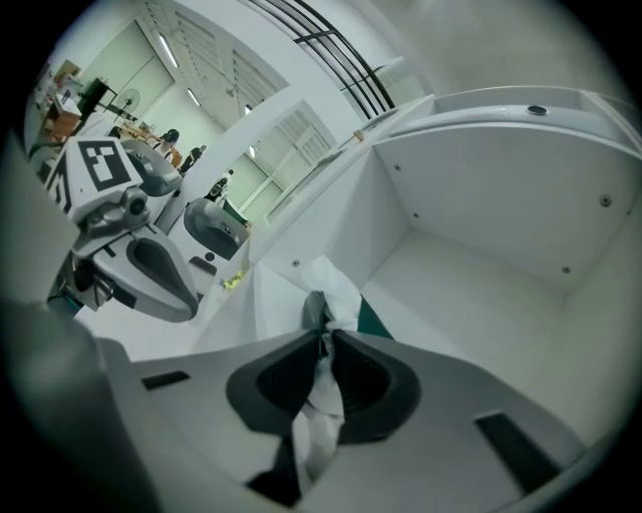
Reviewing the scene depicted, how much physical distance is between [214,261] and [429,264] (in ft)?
3.209

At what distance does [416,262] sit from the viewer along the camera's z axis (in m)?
0.317

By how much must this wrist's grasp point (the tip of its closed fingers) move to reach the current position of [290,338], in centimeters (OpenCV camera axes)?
(-1.6, 0.2, -1.4)

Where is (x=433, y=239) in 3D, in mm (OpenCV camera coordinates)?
(260, -37, 316)

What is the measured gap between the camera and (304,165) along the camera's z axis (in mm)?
2834

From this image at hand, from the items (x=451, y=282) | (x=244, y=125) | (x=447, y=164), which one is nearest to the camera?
(x=447, y=164)

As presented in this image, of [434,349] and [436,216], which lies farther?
[436,216]

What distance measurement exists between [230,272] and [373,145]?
565mm

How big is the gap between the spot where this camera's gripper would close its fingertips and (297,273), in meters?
0.186

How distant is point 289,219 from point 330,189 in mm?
89

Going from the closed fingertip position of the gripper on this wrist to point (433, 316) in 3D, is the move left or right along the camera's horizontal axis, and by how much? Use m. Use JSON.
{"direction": "right", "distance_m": 0.207}

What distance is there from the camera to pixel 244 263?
1.600ft

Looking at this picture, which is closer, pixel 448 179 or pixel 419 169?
pixel 448 179

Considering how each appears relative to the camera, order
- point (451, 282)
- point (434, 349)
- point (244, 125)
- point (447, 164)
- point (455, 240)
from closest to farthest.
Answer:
point (447, 164) < point (434, 349) < point (451, 282) < point (455, 240) < point (244, 125)

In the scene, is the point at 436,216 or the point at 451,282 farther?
the point at 436,216

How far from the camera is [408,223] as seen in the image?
1.206 ft

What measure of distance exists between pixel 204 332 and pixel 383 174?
19.89 inches

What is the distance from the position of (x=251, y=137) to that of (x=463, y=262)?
1.697 meters

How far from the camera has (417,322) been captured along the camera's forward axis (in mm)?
246

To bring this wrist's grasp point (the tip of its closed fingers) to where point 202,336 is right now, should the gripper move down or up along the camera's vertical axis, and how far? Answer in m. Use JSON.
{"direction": "down", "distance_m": 0.123}

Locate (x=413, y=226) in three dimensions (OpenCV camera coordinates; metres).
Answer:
(0.235, -0.075, 0.365)

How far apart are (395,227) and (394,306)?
0.186m

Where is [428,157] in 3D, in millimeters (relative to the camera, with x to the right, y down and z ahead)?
(161, -151, 183)

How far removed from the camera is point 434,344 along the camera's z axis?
0.204 metres

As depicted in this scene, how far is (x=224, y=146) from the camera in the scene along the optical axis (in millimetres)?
1044

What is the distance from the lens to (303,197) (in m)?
0.257

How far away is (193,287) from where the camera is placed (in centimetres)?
12.5
